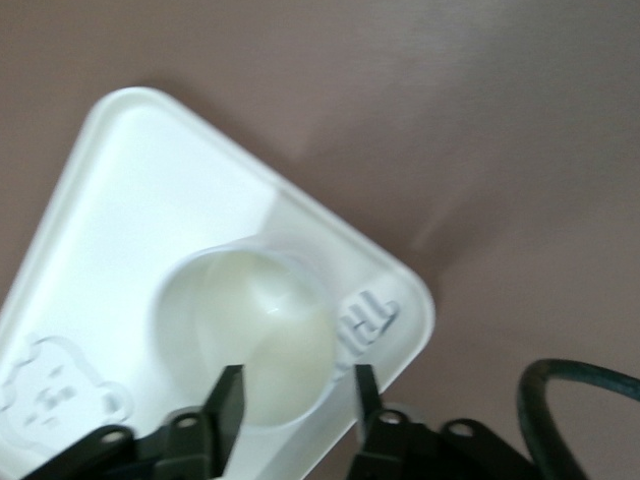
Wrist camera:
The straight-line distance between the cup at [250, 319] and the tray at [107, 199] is 11.2 cm.
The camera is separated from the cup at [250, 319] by 21.5 cm.
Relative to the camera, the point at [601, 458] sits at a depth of 22.3 cm.
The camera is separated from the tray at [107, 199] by 23.3 cm.
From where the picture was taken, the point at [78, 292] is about 25.5 cm away.
